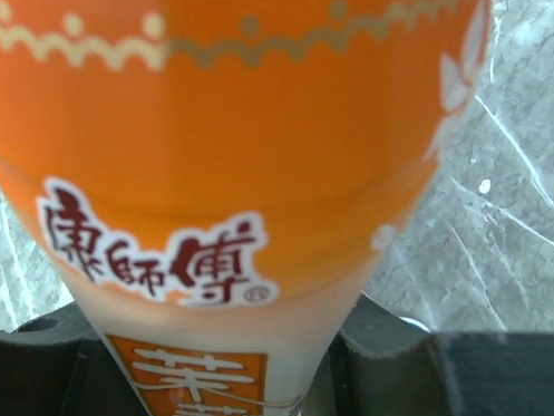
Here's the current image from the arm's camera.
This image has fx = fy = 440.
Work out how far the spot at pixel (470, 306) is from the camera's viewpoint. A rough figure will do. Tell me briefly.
Somewhere near 21 cm.

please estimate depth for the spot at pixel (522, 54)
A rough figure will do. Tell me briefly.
Depth: 25 cm.

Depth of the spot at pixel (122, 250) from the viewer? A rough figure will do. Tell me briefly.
The depth is 5 cm.

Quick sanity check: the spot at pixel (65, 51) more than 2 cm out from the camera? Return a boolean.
true

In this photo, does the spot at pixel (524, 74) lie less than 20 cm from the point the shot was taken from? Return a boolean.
false

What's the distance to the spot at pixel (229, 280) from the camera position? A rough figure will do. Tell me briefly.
5 cm, roughly.

